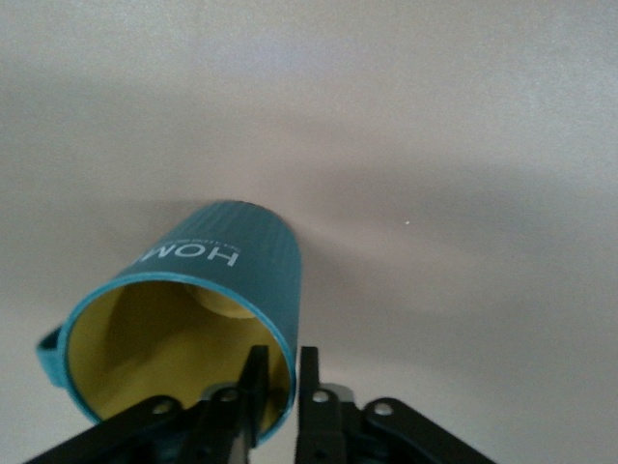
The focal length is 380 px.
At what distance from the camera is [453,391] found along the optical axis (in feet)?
0.801

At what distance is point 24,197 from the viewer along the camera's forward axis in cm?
20.7

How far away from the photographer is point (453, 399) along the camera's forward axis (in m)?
0.246

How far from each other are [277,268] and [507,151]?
0.132 metres

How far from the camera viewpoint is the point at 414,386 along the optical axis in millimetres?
243

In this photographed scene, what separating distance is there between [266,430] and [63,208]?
6.58 inches

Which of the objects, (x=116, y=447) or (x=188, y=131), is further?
(x=188, y=131)

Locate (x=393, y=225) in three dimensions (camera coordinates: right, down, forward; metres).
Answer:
(0.045, -0.004, 0.206)

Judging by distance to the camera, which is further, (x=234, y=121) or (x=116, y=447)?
(x=234, y=121)

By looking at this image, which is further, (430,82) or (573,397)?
(573,397)

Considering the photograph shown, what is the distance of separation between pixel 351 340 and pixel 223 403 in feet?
0.425

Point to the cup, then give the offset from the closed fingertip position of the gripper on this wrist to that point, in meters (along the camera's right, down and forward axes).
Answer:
(233, 266), offset (-0.016, -0.049, -0.036)

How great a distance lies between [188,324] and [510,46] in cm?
21.2

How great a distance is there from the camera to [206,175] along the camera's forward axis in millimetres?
199

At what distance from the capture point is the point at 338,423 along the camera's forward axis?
103 millimetres

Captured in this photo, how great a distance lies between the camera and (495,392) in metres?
0.243

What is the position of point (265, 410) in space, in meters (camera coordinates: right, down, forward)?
(-0.018, 0.067, 0.141)

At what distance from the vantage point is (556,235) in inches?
8.05
